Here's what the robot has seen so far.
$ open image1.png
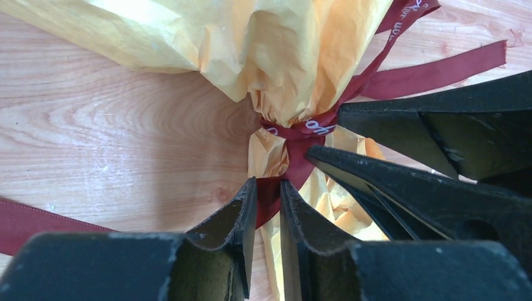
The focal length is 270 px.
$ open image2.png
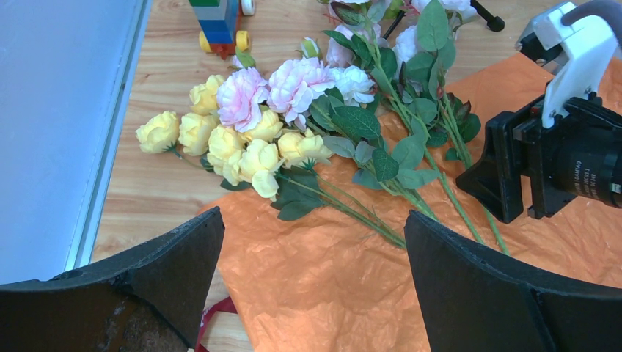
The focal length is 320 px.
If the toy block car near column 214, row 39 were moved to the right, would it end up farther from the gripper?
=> No.
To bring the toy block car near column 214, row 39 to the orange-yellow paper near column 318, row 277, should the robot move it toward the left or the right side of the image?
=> Right.
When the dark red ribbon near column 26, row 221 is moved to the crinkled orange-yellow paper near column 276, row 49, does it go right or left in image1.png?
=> Right.
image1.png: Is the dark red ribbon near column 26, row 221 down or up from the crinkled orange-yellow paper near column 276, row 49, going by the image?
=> Down.
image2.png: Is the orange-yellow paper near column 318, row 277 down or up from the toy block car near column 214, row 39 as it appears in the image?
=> Down.
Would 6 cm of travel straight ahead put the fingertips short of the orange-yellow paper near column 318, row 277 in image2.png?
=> No.
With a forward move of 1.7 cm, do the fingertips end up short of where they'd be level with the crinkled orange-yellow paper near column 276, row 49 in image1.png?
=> Yes.
